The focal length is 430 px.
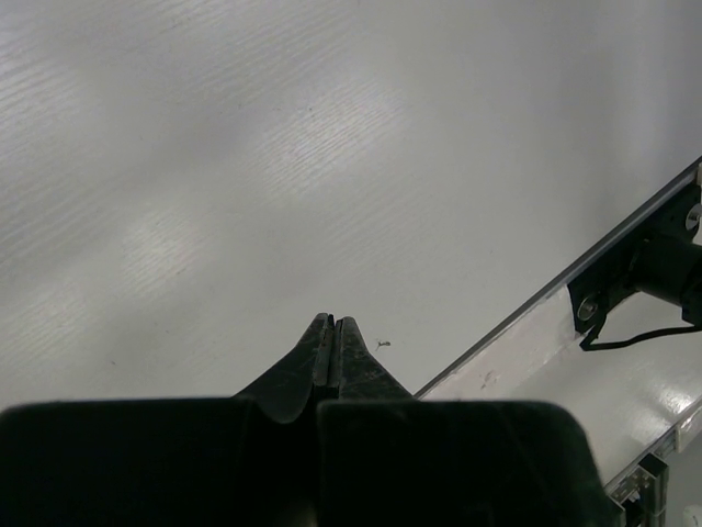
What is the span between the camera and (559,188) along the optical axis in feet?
1.18

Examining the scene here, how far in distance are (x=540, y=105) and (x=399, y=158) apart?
12.5 centimetres

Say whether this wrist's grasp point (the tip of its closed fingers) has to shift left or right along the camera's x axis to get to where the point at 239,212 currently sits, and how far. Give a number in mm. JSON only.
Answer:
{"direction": "left", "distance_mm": 58}

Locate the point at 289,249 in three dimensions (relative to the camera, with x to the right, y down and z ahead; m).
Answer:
(-0.040, -0.012, 0.262)

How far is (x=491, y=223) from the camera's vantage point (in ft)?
1.10

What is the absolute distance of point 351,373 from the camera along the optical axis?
8.9 cm

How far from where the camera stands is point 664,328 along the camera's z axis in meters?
0.56

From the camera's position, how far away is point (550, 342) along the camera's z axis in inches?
17.36

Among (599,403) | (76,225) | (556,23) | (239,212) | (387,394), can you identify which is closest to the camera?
(387,394)

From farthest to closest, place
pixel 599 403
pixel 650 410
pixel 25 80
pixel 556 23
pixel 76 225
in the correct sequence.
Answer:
pixel 650 410, pixel 599 403, pixel 556 23, pixel 76 225, pixel 25 80

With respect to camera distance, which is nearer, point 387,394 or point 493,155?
point 387,394

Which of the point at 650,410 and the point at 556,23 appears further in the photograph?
the point at 650,410

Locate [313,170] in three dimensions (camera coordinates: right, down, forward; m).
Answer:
(-0.024, -0.057, 0.249)

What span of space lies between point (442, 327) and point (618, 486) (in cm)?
59.2

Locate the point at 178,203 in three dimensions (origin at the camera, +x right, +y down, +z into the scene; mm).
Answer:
(-91, -34, 221)

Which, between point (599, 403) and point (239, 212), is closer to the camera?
point (239, 212)

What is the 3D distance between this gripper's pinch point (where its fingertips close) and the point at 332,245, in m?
0.13

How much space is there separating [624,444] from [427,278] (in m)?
0.56

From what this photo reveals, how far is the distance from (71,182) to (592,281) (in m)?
0.44

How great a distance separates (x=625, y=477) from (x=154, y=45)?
0.86m

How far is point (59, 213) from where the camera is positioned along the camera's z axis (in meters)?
0.20

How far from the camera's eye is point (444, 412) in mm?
33

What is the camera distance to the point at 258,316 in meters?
0.27

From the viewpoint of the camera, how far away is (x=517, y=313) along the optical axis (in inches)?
15.69

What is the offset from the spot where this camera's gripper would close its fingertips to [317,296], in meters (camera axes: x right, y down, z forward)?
(-0.018, 0.002, 0.135)

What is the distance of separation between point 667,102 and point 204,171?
0.41m

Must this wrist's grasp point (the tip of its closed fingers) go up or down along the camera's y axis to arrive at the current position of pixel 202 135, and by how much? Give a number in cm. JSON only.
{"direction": "up", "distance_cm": 8.4}
